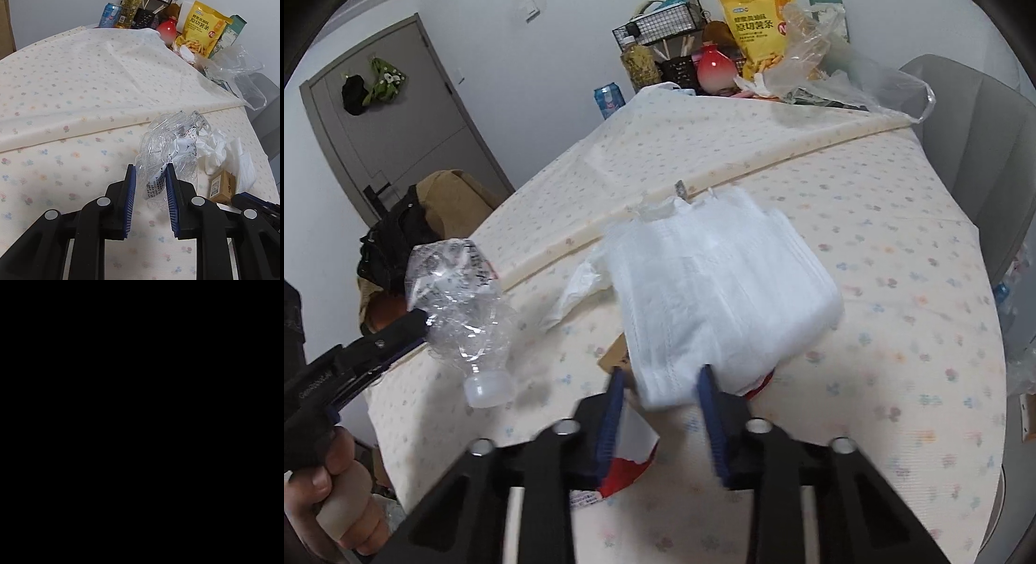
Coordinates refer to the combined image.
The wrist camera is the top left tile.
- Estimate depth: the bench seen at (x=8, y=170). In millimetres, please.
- 144mm, roughly.
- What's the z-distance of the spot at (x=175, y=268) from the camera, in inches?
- Looks like 5.7in.
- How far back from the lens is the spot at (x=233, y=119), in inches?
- Roughly 17.9in.
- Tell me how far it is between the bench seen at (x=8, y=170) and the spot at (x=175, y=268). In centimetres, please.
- Around 20.3cm.
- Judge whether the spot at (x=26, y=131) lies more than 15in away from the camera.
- No.
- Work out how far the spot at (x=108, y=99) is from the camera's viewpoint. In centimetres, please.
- The depth is 28.3cm.
